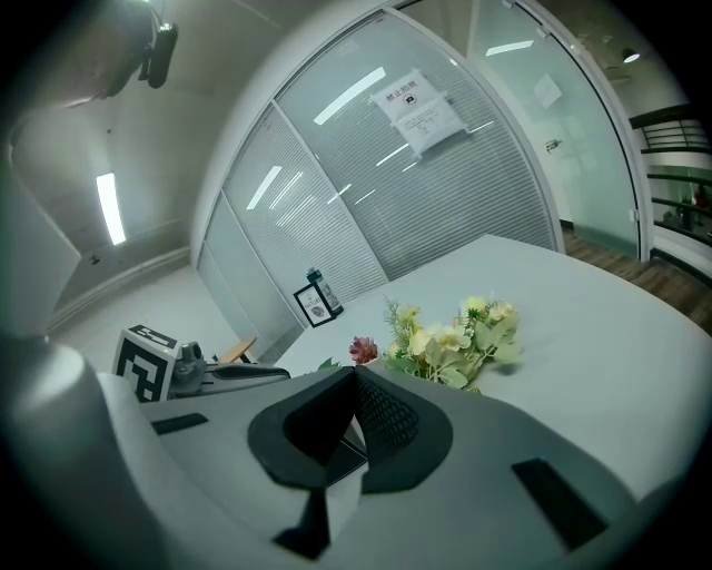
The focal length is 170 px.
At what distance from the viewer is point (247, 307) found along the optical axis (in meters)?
2.172

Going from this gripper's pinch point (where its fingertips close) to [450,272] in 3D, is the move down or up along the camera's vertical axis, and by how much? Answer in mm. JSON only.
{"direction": "up", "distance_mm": 94}

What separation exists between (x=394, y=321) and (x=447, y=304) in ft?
0.554

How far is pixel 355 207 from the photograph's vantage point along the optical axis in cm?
101.6

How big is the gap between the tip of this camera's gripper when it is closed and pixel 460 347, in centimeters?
17.4

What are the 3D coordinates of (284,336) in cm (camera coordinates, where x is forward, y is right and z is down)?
(203.8, -93.6, 68.2)

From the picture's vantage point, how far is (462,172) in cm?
69.6

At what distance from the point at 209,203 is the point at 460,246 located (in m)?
2.738

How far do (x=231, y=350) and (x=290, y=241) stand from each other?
162.5cm

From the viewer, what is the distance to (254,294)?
76.34 inches

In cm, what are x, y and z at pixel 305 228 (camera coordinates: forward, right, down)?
(123.2, -39.2, -42.9)

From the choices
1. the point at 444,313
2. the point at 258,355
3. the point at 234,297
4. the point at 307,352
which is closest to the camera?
the point at 444,313

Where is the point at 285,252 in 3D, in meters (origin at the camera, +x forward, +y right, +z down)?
(1.421, -0.632, -0.288)

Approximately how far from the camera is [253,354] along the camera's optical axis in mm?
2919

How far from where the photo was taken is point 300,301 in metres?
0.819

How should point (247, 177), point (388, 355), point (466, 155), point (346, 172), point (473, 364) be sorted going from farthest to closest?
1. point (247, 177)
2. point (346, 172)
3. point (466, 155)
4. point (388, 355)
5. point (473, 364)

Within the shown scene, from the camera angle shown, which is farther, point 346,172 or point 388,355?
point 346,172

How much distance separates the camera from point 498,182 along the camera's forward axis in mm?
635

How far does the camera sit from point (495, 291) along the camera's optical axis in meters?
0.306

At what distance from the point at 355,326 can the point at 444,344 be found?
404 mm

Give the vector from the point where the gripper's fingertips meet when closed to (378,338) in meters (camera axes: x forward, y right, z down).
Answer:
(0.319, 0.066, 0.090)

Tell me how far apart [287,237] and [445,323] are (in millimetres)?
1365

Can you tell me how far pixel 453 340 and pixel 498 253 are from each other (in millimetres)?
424

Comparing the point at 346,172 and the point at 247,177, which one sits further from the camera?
the point at 247,177

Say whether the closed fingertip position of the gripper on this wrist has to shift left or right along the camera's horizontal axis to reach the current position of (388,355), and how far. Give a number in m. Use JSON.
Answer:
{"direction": "right", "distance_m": 0.066}

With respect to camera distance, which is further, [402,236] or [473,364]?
[402,236]

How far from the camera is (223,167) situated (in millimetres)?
1321
